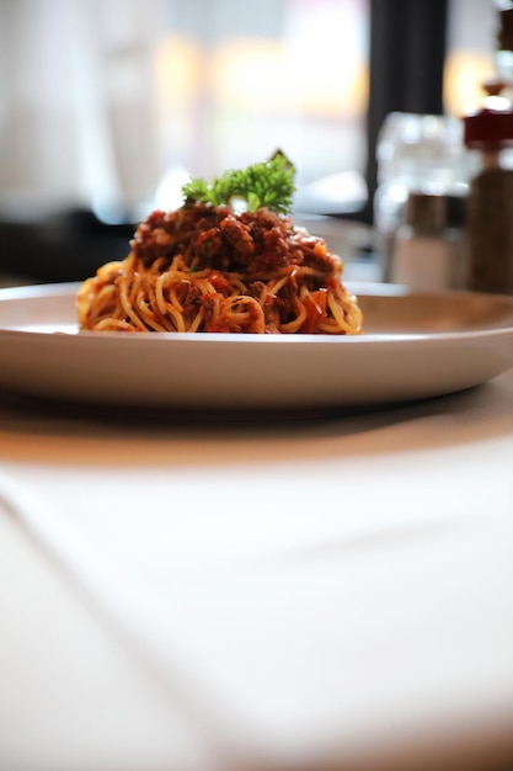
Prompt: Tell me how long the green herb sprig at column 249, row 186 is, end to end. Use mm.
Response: 48 mm

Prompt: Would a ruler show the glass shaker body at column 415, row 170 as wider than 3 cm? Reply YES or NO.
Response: YES

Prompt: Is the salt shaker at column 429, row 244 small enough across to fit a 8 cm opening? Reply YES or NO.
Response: YES

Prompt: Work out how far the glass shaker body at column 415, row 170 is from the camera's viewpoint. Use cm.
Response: 98.2 cm

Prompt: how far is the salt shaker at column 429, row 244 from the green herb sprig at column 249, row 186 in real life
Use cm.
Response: 26.5 cm

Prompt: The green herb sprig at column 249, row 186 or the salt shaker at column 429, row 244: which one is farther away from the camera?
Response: the salt shaker

